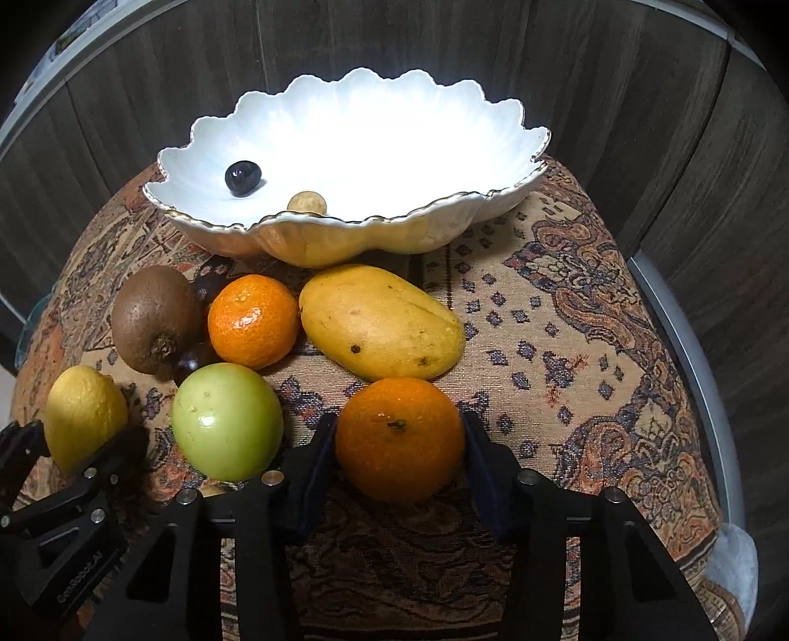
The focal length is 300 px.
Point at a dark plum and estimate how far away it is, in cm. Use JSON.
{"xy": [201, 354], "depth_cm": 12.0}
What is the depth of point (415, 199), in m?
0.198
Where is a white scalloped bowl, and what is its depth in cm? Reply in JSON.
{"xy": [409, 161], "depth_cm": 22.8}
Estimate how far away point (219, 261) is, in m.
0.177
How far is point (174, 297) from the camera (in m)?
0.116
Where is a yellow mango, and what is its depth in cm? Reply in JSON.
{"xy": [365, 317], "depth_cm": 11.7}
